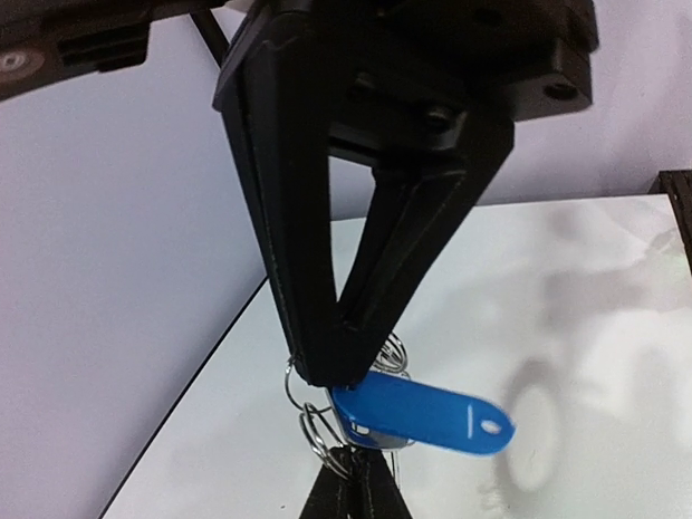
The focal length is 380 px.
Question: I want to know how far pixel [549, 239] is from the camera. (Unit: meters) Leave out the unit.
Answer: 0.489

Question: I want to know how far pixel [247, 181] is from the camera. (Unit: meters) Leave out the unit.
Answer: 0.079

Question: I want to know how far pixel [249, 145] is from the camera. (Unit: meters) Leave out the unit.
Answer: 0.075

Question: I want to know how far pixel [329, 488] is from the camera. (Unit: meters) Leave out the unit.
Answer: 0.070

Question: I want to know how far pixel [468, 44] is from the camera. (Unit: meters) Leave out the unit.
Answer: 0.070

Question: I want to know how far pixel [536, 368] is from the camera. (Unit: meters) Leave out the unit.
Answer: 0.359

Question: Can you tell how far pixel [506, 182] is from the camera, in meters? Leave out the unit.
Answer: 0.623

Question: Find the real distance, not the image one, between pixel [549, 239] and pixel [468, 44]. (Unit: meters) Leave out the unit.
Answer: 0.494

